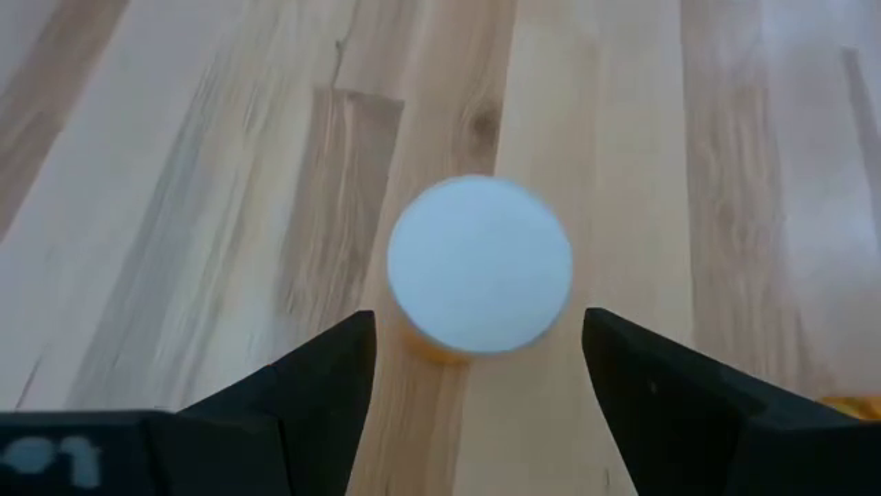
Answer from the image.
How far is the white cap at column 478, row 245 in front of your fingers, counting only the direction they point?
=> 1.3 cm
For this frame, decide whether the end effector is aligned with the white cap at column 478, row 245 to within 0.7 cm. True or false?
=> false
